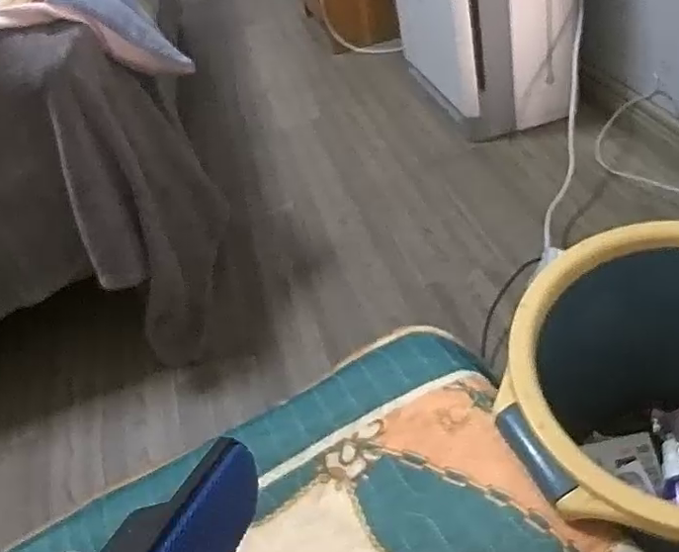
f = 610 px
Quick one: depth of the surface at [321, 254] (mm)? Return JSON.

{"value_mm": 923}

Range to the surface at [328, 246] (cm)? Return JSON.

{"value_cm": 94}

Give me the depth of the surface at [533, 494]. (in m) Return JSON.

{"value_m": 0.31}

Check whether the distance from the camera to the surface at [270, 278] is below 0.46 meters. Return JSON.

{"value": false}

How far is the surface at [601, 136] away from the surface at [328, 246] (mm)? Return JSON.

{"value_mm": 525}

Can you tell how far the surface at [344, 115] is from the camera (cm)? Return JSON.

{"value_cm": 127}

